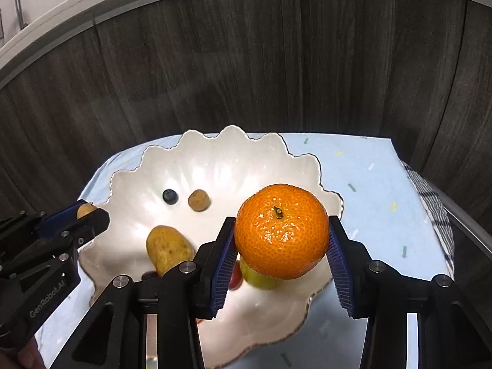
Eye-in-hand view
**Which way should I push the yellow-brown oblong fruit at column 170, row 249 to get it farther from the mandarin orange at column 282, row 232: right or left, from the camera's view?**
left

**For which would a laser rangefinder at the camera measure a longer light flight time: the mandarin orange at column 282, row 232 or the yellow-brown oblong fruit at column 170, row 249?**
the yellow-brown oblong fruit

**Which direction, right or left in the image, do you nudge the yellow-brown oblong fruit at column 170, row 249 to move it farther from the mandarin orange at column 282, row 232?**
left

**Is the checked towel at column 435, row 214 closer to the left or right edge of the photo?**
right

